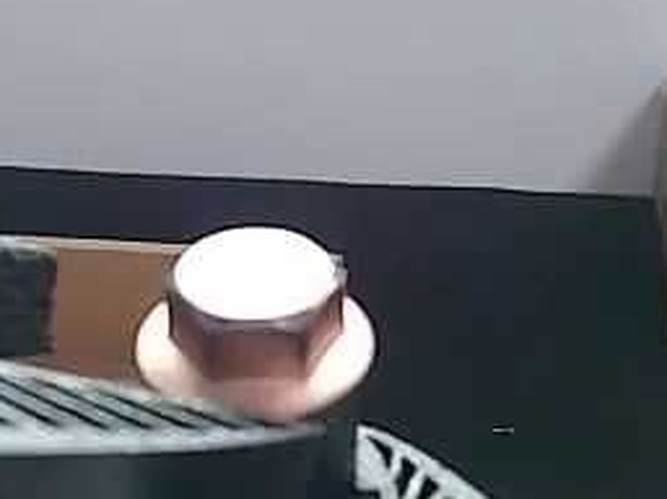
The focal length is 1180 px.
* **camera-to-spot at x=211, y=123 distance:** 19 inches
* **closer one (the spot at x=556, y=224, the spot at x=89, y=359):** the spot at x=89, y=359
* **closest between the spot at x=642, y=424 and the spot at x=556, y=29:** the spot at x=642, y=424
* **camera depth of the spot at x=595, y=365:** 15 inches
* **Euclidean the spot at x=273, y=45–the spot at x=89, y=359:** 6 inches
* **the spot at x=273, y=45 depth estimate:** 18 inches
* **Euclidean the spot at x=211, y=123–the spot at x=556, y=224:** 6 inches
